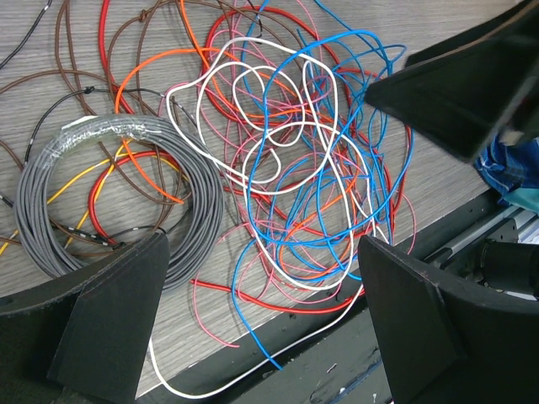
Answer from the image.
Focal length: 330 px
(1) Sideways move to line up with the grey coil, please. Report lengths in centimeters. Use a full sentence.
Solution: Measured sideways from the fingers, the position of the grey coil is 12.1cm left.
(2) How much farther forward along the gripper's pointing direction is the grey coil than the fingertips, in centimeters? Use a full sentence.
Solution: Measured along the approach axis, the fingertips are short of the grey coil by 1.6cm.
